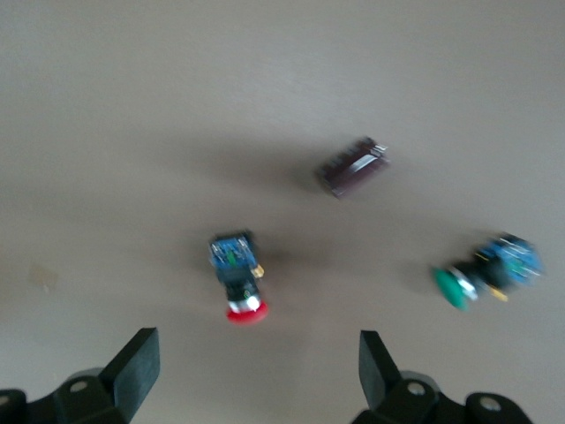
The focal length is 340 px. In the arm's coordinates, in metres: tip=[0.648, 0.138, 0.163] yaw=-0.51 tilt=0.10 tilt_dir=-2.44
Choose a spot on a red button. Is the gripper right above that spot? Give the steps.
Red button: at (237, 275)
Where the gripper would land: (277, 241)
Error right in the picture: about -0.033 m
Error up in the picture: about -0.022 m
Picture right, in the arm's axes = (cos(yaw), sin(yaw)) = (cos(-0.51), sin(-0.51)) = (0.873, -0.488)
Picture up, in the arm's axes = (-sin(yaw), cos(yaw)) = (0.488, 0.873)
Move = error right * picture right + error up * picture up = -0.033 * (0.873, -0.488) + (-0.022) * (0.488, 0.873) = (-0.040, -0.003) m
Target = tip + move = (0.648, 0.138) + (-0.040, -0.003) = (0.608, 0.135) m
Length of the move = sqrt((-0.040)^2 + (-0.003)^2) = 0.040 m
Lined up (within 0.02 m)? 0.040 >= 0.02, so no
